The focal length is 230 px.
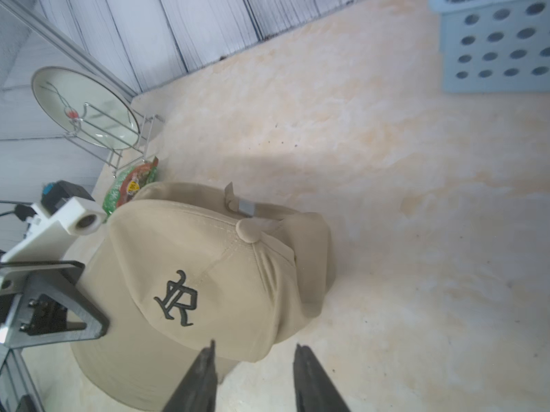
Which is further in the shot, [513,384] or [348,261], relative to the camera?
[348,261]

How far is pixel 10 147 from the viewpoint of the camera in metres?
0.505

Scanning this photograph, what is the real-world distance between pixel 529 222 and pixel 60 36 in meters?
0.897

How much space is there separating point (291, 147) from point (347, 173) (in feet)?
0.273

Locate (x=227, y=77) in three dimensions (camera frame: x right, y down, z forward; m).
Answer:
(-0.089, -0.219, 0.432)

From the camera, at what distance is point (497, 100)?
0.203 metres

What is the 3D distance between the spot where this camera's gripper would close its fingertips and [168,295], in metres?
0.115

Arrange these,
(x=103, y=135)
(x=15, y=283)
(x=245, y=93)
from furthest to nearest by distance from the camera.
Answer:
(x=103, y=135) > (x=245, y=93) > (x=15, y=283)

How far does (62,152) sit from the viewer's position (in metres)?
0.582

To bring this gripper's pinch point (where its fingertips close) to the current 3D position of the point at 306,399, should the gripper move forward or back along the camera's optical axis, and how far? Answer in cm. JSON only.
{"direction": "back", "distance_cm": 2.2}

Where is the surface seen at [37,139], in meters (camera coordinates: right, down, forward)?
(-0.599, -0.156, 0.544)

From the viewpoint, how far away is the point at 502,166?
186 mm

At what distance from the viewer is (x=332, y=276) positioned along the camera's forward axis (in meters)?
0.214

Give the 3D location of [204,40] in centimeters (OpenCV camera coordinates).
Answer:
(-14.6, -31.4, 48.0)

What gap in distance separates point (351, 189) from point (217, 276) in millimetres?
154

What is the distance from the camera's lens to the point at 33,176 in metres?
0.537

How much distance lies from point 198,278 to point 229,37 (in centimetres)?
46.2

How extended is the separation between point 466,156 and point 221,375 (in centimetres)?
29.1

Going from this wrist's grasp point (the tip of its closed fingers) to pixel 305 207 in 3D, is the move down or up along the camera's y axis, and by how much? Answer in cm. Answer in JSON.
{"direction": "up", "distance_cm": 5.3}

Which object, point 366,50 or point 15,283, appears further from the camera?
point 366,50

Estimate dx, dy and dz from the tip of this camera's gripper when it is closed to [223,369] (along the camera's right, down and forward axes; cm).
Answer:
(-4.6, 10.3, 13.5)

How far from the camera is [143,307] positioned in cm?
18.2

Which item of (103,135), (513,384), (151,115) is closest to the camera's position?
(513,384)

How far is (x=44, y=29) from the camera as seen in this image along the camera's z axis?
0.534 meters

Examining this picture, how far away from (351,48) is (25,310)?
0.428 m

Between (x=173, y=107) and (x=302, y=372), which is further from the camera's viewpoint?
(x=173, y=107)

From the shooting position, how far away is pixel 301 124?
0.302 meters
